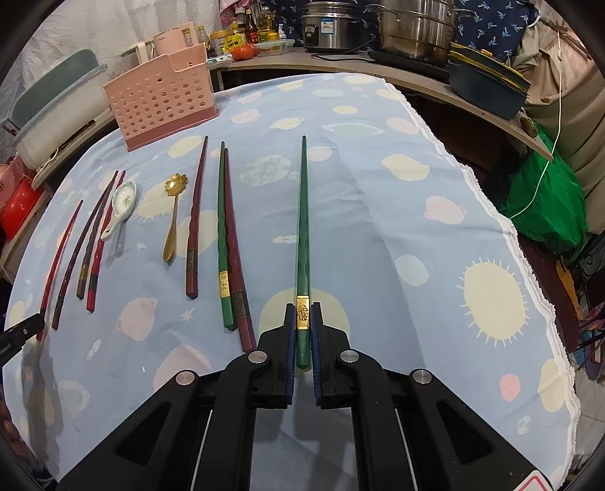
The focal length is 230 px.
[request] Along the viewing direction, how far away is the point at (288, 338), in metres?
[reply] Around 0.086 metres.
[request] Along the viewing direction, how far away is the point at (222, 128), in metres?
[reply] Around 0.289 metres.
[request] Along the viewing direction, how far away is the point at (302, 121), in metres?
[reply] Around 0.274 metres.
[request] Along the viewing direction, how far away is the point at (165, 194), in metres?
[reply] Around 0.221 metres.
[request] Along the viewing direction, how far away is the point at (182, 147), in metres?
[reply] Around 0.277 metres.
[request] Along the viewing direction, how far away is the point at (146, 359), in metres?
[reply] Around 0.121 metres.
